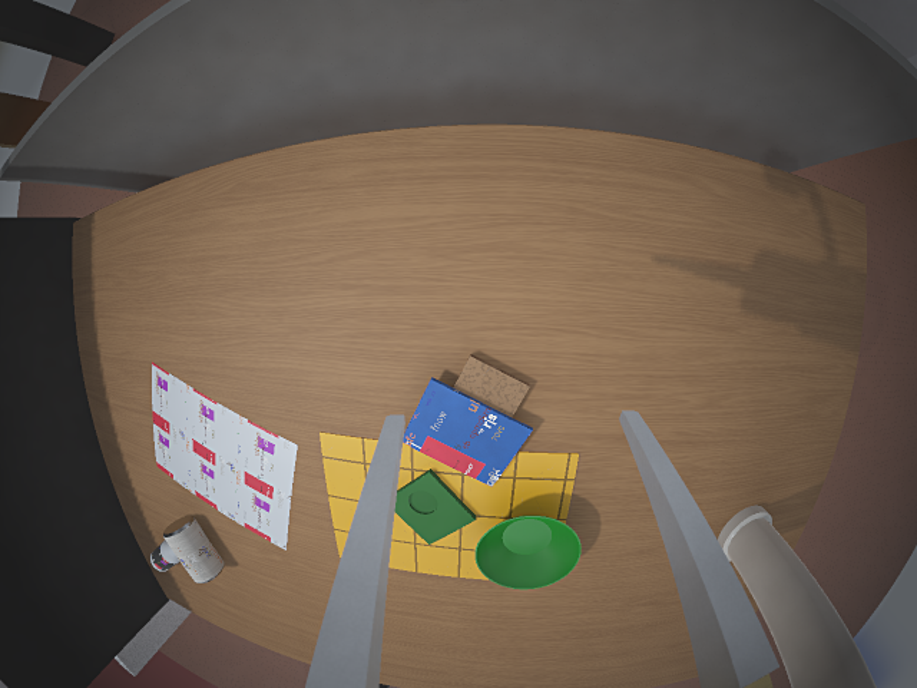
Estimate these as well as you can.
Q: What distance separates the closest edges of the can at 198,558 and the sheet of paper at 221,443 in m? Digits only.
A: 0.05
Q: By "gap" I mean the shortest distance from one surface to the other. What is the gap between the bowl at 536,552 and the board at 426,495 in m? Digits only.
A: 0.02
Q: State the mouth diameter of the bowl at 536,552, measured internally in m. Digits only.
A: 0.12
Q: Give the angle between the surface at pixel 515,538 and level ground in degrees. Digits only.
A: 0
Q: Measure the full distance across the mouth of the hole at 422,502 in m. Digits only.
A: 0.03
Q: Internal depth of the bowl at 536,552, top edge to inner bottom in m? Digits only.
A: 0.03
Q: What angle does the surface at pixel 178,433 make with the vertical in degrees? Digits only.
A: 90
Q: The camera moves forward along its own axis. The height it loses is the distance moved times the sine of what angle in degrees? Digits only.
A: 77
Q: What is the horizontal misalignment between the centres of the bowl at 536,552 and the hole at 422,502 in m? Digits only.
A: 0.13
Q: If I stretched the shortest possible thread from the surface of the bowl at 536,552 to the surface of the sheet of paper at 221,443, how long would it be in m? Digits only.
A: 0.25
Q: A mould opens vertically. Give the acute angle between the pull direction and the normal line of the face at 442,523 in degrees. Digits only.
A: 0
